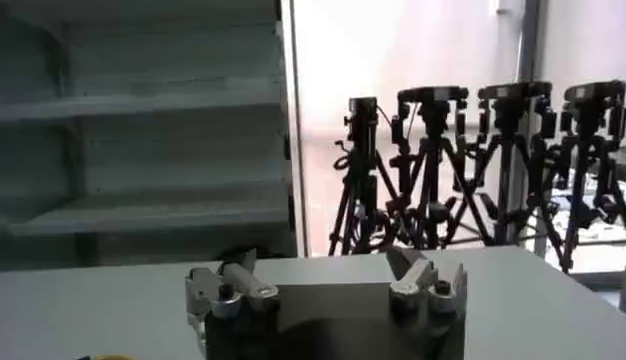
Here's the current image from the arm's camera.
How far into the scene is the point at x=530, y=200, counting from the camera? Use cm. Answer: Around 110.9 centimetres.
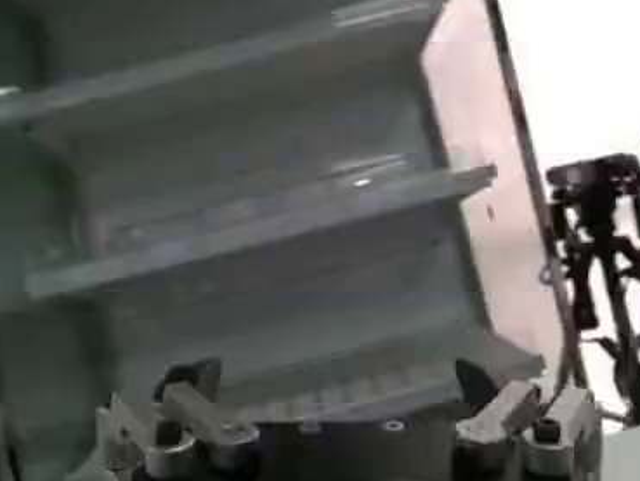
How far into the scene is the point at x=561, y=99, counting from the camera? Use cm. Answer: Around 165.3 centimetres.
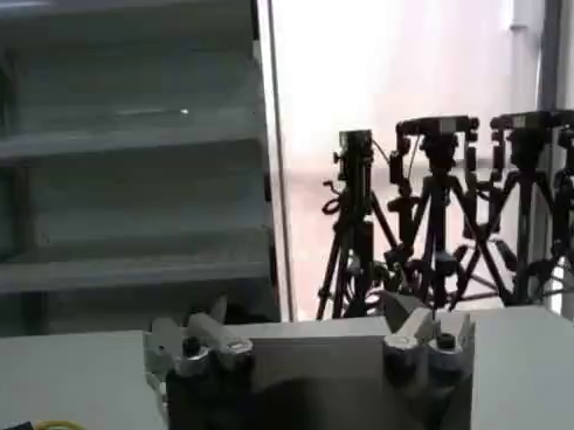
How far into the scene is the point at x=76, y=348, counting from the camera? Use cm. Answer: Around 52.6 centimetres.
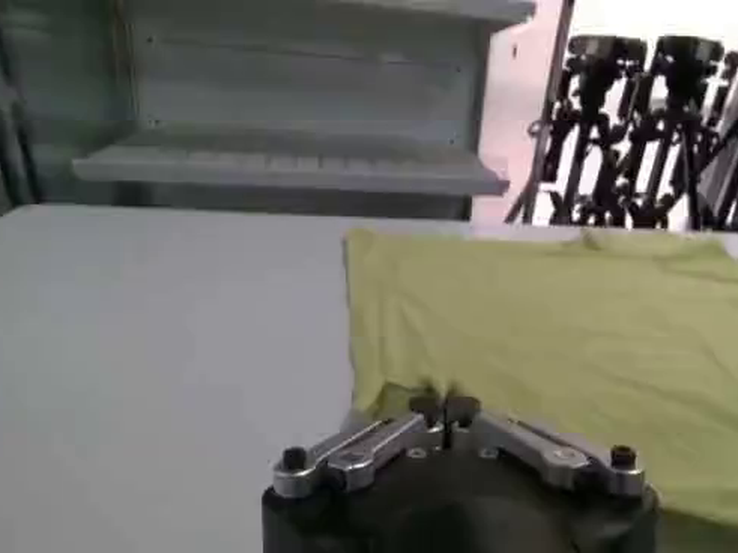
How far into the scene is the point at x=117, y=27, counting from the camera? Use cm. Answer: Around 122.9 centimetres.
